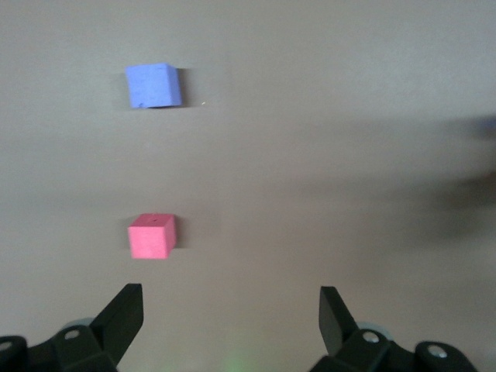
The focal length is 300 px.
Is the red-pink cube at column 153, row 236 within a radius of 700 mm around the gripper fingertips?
Yes
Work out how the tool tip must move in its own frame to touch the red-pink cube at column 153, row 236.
Left: 153 mm, down: 47 mm and forward: 334 mm
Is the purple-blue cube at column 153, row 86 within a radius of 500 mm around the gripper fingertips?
Yes
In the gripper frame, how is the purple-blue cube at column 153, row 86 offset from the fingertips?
Left: 131 mm, up: 187 mm and forward: 288 mm
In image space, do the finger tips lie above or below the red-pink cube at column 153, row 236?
Below
